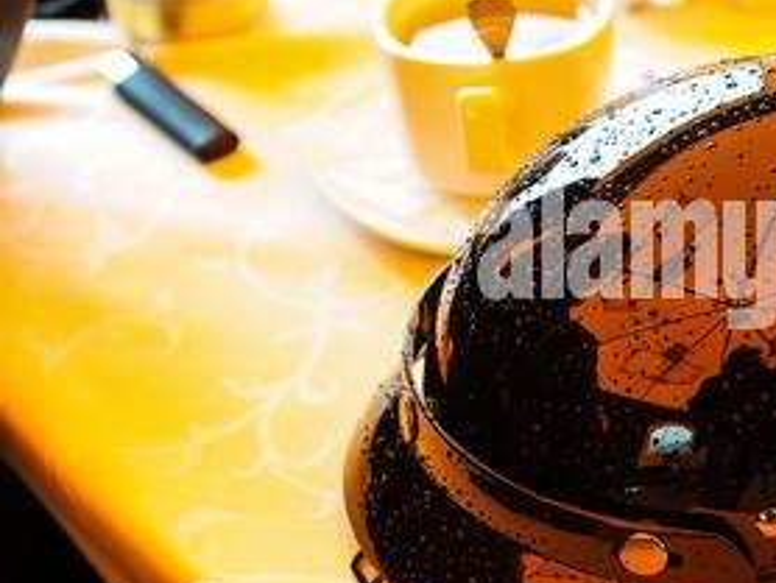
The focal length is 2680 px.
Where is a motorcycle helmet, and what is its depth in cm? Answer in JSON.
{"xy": [749, 364], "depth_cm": 86.5}
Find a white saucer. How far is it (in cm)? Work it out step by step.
Location: (392, 191)
Edges: (322, 143), (464, 238)
Size in the image = sqrt((464 - 322)**2 + (238 - 143)**2) = 171 px
True size ~ 7.0 cm
Depth = focal length * true size / size in the image = 2680 * 7.0 / 171 = 109.7 cm
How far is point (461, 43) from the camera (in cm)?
107.6
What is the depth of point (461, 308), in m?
0.91
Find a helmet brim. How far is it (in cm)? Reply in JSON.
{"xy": [487, 556], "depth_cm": 90.8}
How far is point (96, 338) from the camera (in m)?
1.05
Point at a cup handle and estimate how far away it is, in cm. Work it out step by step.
Location: (484, 129)
Edges: (478, 87), (492, 171)
Size in the image = sqrt((492 - 478)**2 + (171 - 87)**2) = 85 px
True size ~ 3.3 cm
Depth = focal length * true size / size in the image = 2680 * 3.3 / 85 = 104.0 cm
